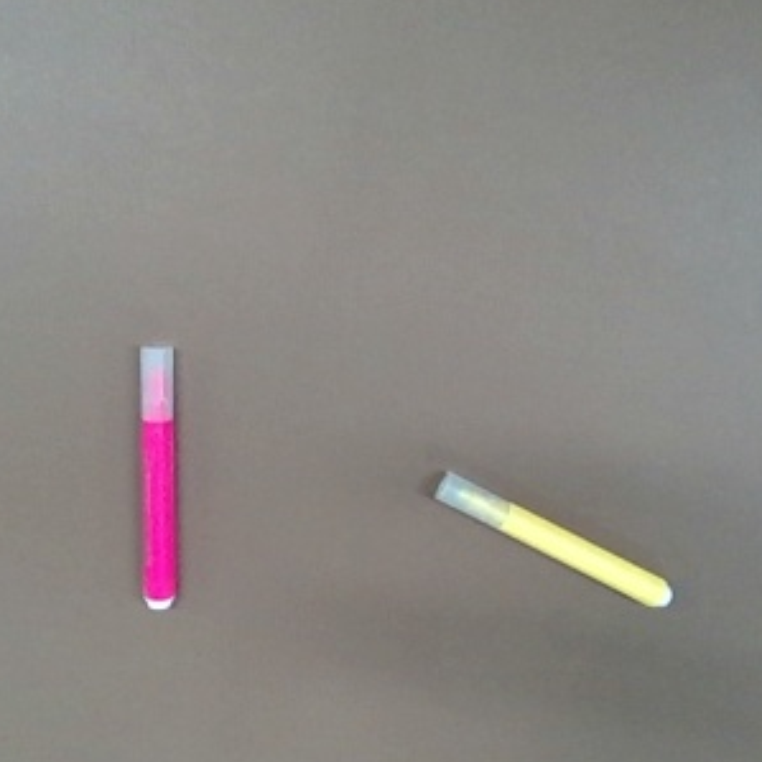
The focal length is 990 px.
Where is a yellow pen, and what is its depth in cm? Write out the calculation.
Pixel: (551, 541)
Opposite edges: (435, 482), (670, 600)
Size in pixels = √((670 - 435)² + (600 - 482)²) = 263 px
True size ≈ 13.6 cm
Depth = focal length × true size / size in pixels = 990 × 13.6 / 263 = 51.2 cm
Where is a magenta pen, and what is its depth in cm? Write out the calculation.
Pixel: (161, 477)
Opposite edges: (156, 347), (161, 607)
Size in pixels = √((161 - 156)² + (607 - 347)²) = 260 px
True size ≈ 12.9 cm
Depth = focal length × true size / size in pixels = 990 × 12.9 / 260 = 49.1 cm
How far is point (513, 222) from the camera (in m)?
0.464
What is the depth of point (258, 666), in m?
0.513
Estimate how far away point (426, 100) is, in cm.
45.2
